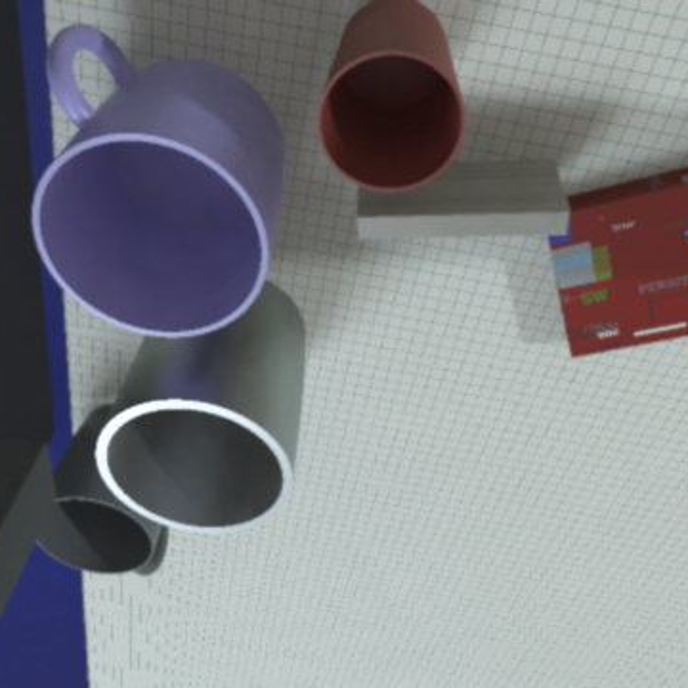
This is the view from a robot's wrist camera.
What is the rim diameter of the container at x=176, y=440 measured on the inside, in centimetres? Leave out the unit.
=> 8.7
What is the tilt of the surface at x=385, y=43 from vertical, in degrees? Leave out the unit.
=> 2
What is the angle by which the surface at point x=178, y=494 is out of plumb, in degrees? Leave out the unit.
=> 0
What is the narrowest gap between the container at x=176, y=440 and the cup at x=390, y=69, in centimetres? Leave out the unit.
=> 11.1
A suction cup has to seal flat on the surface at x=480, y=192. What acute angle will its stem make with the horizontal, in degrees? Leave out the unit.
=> 0
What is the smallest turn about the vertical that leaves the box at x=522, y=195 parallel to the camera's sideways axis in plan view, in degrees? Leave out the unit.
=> 3
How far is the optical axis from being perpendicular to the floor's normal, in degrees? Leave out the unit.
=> 50
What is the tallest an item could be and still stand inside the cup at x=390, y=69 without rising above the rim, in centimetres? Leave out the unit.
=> 7.1
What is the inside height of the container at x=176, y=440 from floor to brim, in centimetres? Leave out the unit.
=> 10.6
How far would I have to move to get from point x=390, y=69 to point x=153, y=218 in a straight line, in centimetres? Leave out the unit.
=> 14.5
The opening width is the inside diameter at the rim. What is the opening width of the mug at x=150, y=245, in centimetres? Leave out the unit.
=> 9.3
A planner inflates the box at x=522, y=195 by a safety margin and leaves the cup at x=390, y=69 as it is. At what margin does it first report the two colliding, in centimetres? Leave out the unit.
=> 2.8
